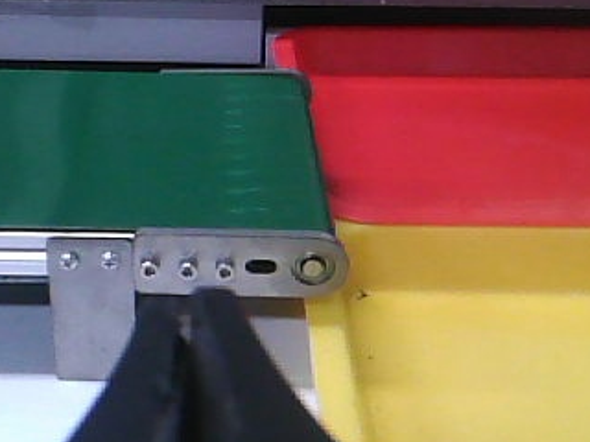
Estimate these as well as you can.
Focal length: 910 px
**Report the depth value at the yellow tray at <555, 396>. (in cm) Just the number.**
38.2

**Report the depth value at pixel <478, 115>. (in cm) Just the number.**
59.5

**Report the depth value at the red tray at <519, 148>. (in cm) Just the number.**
55.9

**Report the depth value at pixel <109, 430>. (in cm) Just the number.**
8.2

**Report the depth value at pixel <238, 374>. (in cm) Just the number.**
9.2

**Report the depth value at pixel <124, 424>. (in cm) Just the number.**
8.3

